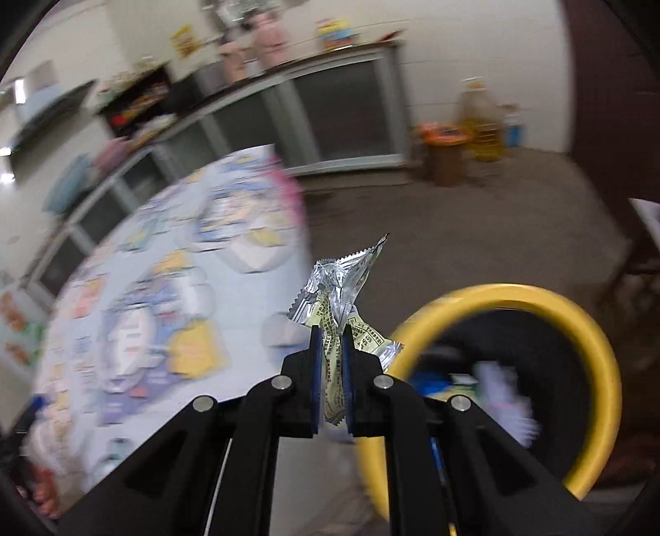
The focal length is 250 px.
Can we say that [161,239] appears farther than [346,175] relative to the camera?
No

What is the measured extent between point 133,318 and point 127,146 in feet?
6.667

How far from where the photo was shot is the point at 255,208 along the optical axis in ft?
1.350

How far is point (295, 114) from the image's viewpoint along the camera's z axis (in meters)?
1.068

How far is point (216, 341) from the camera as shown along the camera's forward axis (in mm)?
224

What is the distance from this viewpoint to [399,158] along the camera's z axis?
113.1 cm

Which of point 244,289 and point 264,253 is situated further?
point 264,253

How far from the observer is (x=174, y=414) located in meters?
0.173

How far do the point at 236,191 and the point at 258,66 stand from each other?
126.5 centimetres

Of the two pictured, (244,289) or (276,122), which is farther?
(276,122)

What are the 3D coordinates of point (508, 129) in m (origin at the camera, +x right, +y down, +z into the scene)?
(1.071, -0.835, 1.072)

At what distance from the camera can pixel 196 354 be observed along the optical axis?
21.8 centimetres

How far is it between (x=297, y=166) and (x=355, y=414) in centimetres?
142.8

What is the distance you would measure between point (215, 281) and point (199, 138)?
1.517 m

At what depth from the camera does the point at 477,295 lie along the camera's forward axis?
0.763ft

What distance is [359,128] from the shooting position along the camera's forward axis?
108.1 cm

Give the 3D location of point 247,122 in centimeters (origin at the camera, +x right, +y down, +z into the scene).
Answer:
(-45.0, -79.2, 116.8)

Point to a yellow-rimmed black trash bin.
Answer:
(578, 322)
